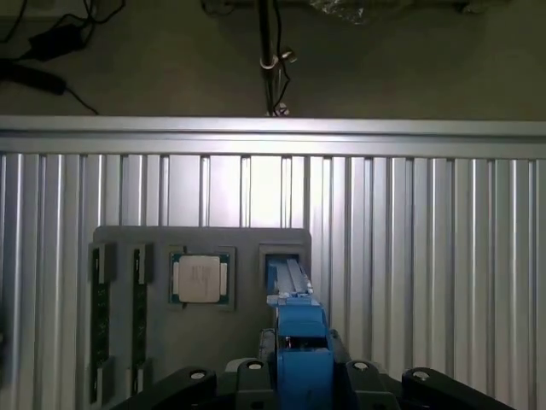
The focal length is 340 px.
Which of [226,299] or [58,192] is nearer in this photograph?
[226,299]

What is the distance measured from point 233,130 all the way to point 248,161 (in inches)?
1.30

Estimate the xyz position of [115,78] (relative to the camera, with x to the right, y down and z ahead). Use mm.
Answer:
(-544, -454, 1156)

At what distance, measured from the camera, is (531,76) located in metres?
1.14

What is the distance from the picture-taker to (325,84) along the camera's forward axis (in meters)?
1.13

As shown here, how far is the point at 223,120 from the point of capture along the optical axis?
325 millimetres

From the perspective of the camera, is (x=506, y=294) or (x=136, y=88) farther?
(x=136, y=88)

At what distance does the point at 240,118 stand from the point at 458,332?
295mm

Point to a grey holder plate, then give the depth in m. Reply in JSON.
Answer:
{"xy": [243, 341], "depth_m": 0.310}

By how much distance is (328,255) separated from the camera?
322mm

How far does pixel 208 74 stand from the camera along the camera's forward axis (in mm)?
1158

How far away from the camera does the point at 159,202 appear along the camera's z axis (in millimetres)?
324

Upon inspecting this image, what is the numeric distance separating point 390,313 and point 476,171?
16.3 centimetres

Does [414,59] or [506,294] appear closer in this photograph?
[506,294]

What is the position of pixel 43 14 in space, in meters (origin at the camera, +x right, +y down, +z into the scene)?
(-0.786, -0.670, 1.143)

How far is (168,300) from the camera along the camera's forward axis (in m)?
0.31

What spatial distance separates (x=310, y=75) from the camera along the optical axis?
3.705 ft

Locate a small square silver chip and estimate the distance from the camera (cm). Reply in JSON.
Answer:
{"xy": [200, 279], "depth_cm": 29.8}

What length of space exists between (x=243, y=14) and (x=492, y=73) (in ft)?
2.91
